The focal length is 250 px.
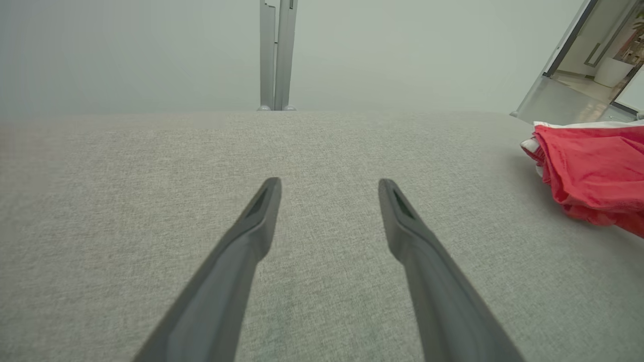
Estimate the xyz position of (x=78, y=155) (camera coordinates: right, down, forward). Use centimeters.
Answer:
(-22.2, -1.5, 21.4)

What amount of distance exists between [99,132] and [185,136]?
8.9 cm

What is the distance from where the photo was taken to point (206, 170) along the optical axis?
0.221m

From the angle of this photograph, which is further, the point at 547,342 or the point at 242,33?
the point at 242,33

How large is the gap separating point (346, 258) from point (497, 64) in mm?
977

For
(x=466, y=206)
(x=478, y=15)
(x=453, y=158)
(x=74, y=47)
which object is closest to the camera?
(x=466, y=206)

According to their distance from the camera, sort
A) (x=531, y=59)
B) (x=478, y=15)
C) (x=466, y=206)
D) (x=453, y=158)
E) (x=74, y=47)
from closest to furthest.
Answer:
(x=466, y=206) < (x=453, y=158) < (x=74, y=47) < (x=478, y=15) < (x=531, y=59)

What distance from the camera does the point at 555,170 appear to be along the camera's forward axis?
25.4 centimetres

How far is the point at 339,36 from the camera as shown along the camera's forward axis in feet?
1.990

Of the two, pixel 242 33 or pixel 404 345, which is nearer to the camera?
pixel 404 345

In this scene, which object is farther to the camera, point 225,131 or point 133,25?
point 133,25

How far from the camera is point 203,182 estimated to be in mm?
209

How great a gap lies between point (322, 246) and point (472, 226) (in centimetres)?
14.1

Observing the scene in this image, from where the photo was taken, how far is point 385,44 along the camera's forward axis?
658mm

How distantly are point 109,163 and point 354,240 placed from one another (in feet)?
0.728

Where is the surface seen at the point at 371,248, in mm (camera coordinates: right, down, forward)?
(37, 57, 183)

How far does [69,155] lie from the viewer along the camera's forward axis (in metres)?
0.213

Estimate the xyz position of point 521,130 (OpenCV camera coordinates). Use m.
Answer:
(0.384, -0.079, 0.464)

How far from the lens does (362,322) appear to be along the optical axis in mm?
142

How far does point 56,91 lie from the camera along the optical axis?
480 millimetres

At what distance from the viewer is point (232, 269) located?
6.7 centimetres

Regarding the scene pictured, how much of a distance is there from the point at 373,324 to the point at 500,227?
0.162 m

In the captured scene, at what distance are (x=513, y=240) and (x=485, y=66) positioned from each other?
82.6 cm
